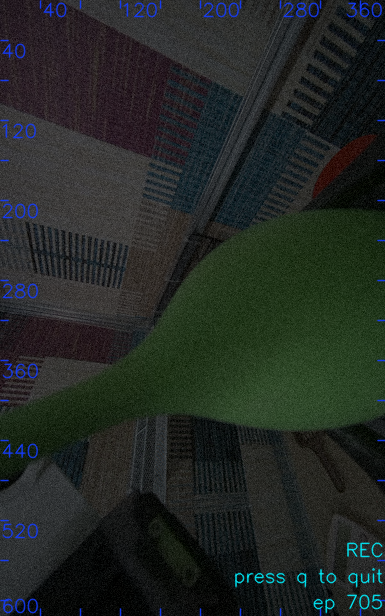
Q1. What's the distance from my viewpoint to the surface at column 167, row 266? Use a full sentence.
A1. The surface at column 167, row 266 lies at roughly 613 mm from the camera.

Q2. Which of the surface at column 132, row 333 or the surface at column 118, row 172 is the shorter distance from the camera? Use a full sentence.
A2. Comparing how far the surface at column 132, row 333 and the surface at column 118, row 172 are from the camera, the nearer is the surface at column 118, row 172.

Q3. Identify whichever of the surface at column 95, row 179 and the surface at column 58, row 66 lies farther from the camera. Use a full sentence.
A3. Comparing the surface at column 95, row 179 with the surface at column 58, row 66, the object at greater depth is the surface at column 95, row 179.

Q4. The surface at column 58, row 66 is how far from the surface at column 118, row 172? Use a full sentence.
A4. The distance separating the surface at column 118, row 172 and the surface at column 58, row 66 is roughly 147 mm.

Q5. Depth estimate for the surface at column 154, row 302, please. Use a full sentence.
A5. Relative to the camera, the surface at column 154, row 302 sits at a depth of 712 mm.

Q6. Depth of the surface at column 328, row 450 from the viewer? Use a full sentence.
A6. The surface at column 328, row 450 is at a depth of 75 mm.

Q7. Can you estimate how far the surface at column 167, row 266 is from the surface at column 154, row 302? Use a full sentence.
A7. From the surface at column 154, row 302 to the surface at column 167, row 266 it is 148 mm.

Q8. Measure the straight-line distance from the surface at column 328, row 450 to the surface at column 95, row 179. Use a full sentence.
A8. The direct distance between the surface at column 328, row 450 and the surface at column 95, row 179 works out to 524 mm.

